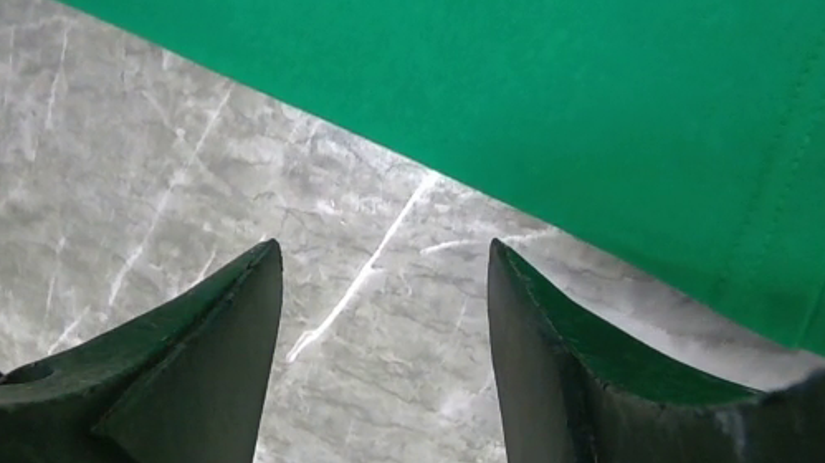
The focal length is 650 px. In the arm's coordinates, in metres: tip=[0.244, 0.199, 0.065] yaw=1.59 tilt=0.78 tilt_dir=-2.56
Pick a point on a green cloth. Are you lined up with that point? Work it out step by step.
Green cloth: at (625, 7)
Spot straight below the gripper: (473, 203)
Error right in the picture ≈ 0.041 m
Error up in the picture ≈ 0.056 m
Picture right, in the arm's axes = (cos(yaw), sin(yaw)) = (cos(1.59), sin(1.59)) = (-0.019, 1.000)
Picture up, in the arm's axes = (-sin(yaw), cos(yaw)) = (-1.000, -0.019)
Move = error right × picture right + error up × picture up = 0.041 × (-0.019, 1.000) + 0.056 × (-1.000, -0.019) = (-0.057, 0.040) m
New position = tip + move = (0.244, 0.199) + (-0.057, 0.040) = (0.187, 0.239) m
Length of the move = √((-0.057)² + 0.040²) = 0.070 m
Lined up (within 0.02 m)? 0.070 ≥ 0.02, so no
